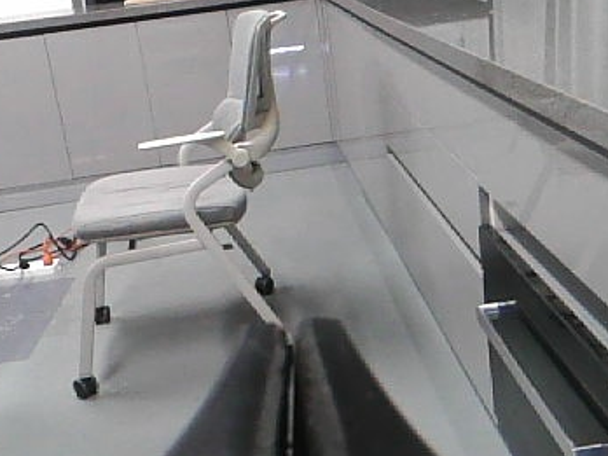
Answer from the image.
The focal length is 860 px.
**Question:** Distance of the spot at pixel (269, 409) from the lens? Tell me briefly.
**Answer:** Roughly 0.09 m from the viewpoint.

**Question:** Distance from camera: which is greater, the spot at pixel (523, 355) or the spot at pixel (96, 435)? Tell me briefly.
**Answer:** That would be the spot at pixel (96, 435).

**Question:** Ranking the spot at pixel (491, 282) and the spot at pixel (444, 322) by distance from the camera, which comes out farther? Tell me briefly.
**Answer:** I'd go with the spot at pixel (444, 322).

